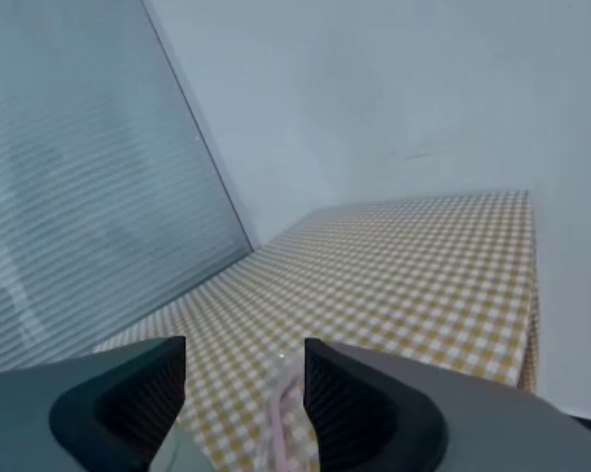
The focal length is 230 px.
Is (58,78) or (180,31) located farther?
(180,31)

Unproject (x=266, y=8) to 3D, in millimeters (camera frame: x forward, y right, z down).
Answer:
(427, -37, -550)

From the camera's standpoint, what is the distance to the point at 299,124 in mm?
608

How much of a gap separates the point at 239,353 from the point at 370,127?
1.726 ft

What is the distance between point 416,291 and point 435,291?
23mm

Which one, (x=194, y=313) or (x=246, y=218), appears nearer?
(x=194, y=313)

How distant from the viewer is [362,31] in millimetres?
387

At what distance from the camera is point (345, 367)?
75 mm

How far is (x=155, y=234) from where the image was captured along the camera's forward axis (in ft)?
1.657

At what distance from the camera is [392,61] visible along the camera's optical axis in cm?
39.9

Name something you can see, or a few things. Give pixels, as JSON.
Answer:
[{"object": "straw", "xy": [282, 451]}]

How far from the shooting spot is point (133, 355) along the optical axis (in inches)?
2.43

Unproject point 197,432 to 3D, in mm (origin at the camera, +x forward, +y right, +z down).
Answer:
(187, -89, 206)

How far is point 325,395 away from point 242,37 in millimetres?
719

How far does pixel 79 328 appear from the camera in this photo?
0.381m

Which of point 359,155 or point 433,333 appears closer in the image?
point 433,333

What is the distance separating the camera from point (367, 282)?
34.8 cm

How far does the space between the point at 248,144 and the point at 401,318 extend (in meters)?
0.583
